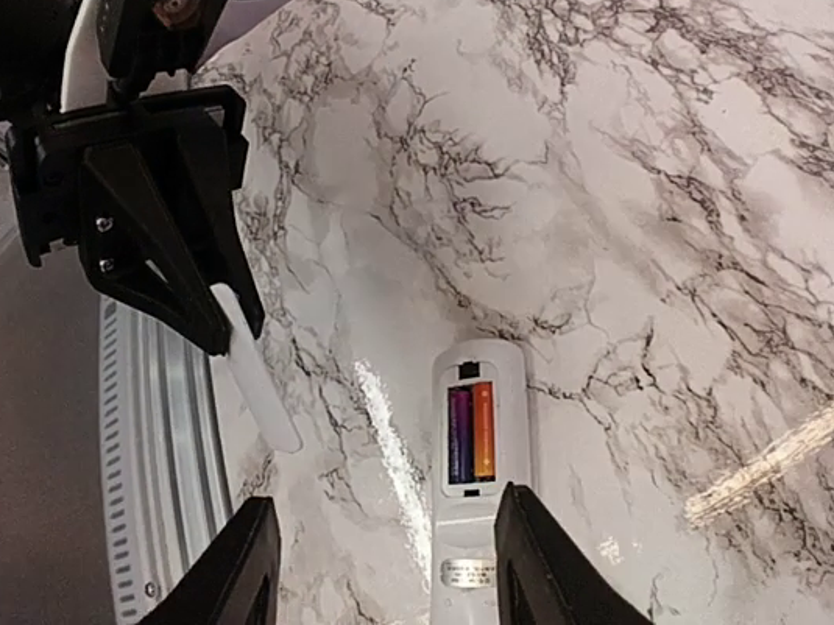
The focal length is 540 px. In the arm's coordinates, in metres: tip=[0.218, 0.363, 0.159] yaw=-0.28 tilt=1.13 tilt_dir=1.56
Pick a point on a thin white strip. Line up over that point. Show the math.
Thin white strip: pixel (262, 385)
Spot straight below the gripper: (548, 534)
Offset right in the picture ≈ -0.064 m
Offset up in the picture ≈ 0.047 m
Picture right, in the arm's axes = (cos(yaw), sin(yaw)) = (cos(-0.28), sin(-0.28)) = (0.961, -0.276)
Picture up, in the arm's axes = (-sin(yaw), cos(yaw)) = (0.276, 0.961)
Move = offset right * picture right + offset up * picture up = -0.064 * (0.961, -0.276) + 0.047 * (0.276, 0.961) = (-0.049, 0.063) m
New position = tip + move = (0.218, 0.363) + (-0.049, 0.063) = (0.169, 0.426) m
Length of the move = sqrt((-0.049)^2 + 0.063^2) = 0.080 m
Already lined up (within 0.02 m)? 0.080 >= 0.02, so no
